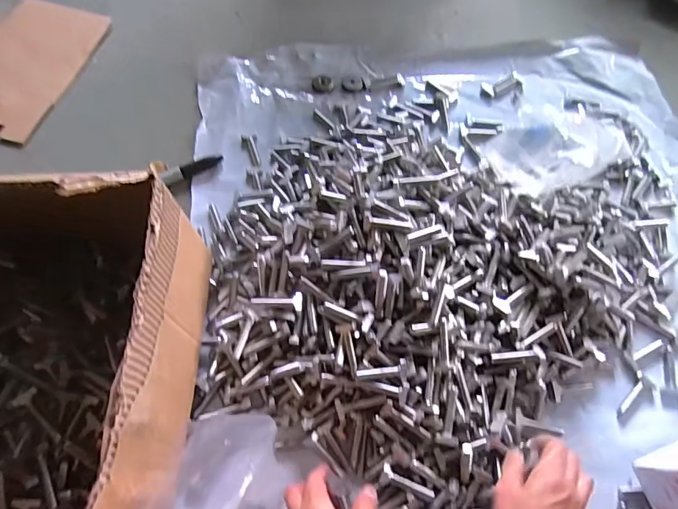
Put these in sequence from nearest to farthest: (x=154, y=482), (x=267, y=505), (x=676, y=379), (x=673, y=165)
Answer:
1. (x=154, y=482)
2. (x=267, y=505)
3. (x=676, y=379)
4. (x=673, y=165)

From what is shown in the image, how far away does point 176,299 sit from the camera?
40.6 cm

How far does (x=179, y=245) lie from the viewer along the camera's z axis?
425 millimetres

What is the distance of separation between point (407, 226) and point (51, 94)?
55.2 centimetres

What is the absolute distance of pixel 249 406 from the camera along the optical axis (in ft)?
1.522

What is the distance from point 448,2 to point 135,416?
0.783 m

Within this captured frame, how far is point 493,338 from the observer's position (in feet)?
1.554

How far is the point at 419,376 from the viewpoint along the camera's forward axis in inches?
17.81

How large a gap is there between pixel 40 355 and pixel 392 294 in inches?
13.33

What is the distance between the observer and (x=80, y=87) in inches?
26.04

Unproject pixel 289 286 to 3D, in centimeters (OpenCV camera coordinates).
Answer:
(-5.3, 3.5, 48.5)

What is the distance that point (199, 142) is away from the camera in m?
0.622

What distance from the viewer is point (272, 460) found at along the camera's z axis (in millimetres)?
453

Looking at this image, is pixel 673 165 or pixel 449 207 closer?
pixel 449 207

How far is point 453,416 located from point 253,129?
45.1 cm

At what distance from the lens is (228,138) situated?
0.622m

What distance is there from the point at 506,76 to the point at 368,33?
226mm

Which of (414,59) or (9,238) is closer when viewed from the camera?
(9,238)

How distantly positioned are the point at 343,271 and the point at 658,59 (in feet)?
2.466

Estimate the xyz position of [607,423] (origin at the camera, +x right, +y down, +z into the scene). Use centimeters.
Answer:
(29.2, 18.3, 47.9)

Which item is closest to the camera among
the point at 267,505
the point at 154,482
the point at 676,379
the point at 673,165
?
the point at 154,482

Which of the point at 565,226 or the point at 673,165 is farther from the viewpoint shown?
the point at 673,165

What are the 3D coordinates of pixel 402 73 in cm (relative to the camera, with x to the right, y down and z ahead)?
(9.9, -27.9, 68.5)
